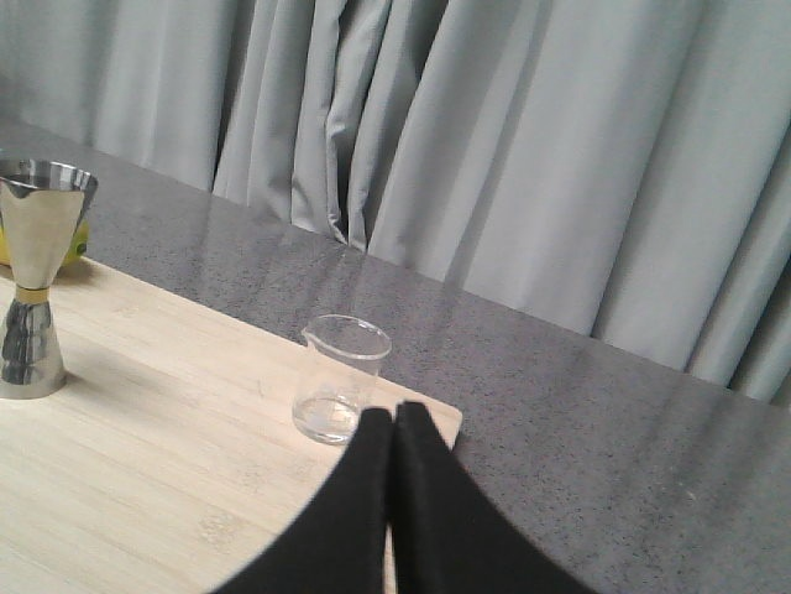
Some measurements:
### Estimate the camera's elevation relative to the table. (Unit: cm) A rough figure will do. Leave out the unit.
23

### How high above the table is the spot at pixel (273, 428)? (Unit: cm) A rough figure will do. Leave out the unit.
2

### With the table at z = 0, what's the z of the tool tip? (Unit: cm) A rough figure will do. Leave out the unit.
16

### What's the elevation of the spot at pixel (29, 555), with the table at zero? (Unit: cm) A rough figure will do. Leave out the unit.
2

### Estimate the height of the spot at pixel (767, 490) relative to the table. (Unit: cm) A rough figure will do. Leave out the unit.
0

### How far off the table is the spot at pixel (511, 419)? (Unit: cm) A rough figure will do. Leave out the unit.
0

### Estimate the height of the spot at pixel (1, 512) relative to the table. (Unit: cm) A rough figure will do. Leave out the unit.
2

